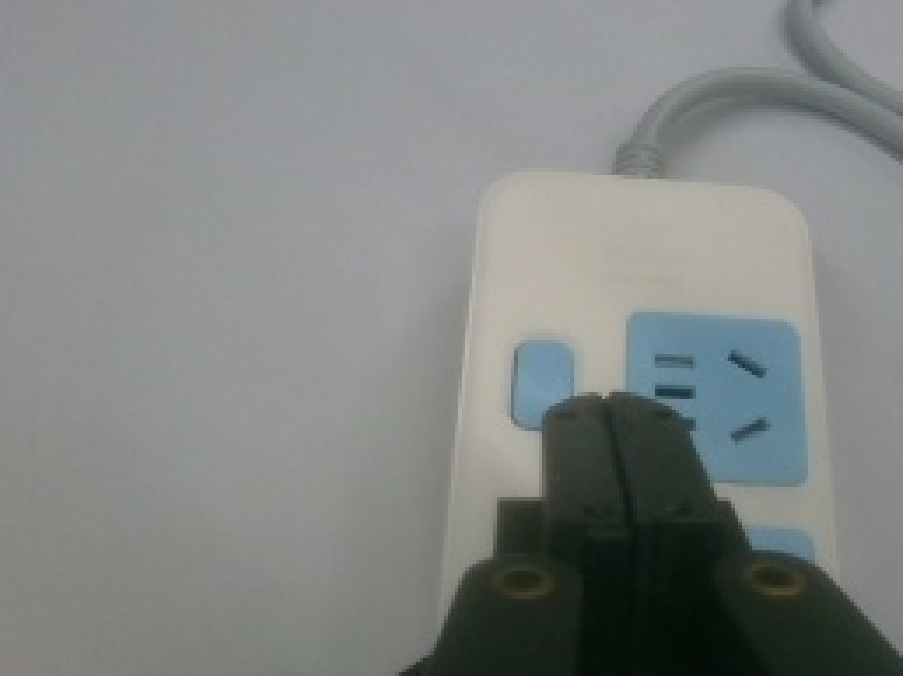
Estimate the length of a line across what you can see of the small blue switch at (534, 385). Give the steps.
True size ≈ 1.1 cm
Endpoints: (512, 385), (572, 385)
Size in pixels = 572 − 512 = 60 px
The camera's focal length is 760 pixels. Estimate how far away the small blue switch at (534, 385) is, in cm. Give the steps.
Depth = focal length × true size ÷ size in pixels = 760 × 1.1 ÷ 60 = 13.9 cm
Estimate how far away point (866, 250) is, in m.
0.20
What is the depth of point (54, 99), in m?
0.20
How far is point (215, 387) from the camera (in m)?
0.17
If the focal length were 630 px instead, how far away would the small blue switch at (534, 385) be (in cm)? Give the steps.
Depth = focal length × true size ÷ size in pixels = 630 × 1.1 ÷ 60 = 11.6 cm
